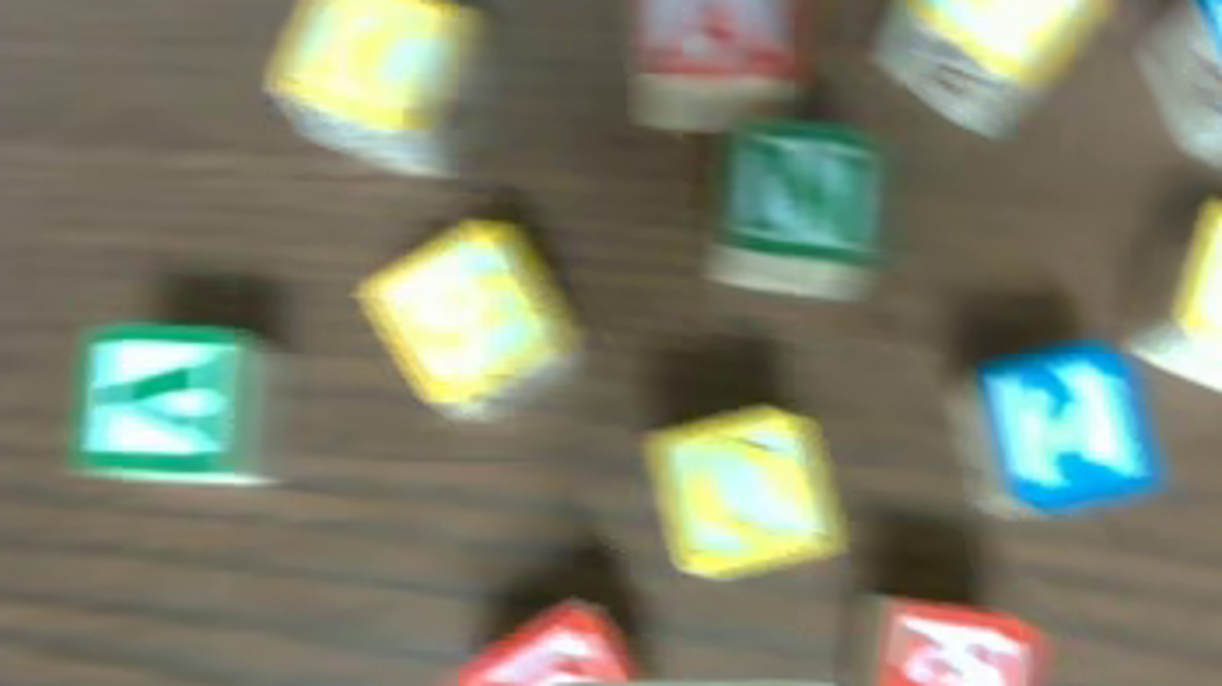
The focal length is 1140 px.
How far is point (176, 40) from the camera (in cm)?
27.0
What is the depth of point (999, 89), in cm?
25.4
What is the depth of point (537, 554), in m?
0.260
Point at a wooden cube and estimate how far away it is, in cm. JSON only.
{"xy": [999, 8], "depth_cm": 24.8}
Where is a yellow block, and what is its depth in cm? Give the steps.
Location: (740, 474)
Edges: (663, 513), (826, 472)
Apparent size = √((826 - 663)² + (513 - 472)²) = 168 px
Actual size ≈ 3.5 cm
Depth = focal length × actual size / apparent size = 1140 × 3.5 / 168 = 23.8 cm
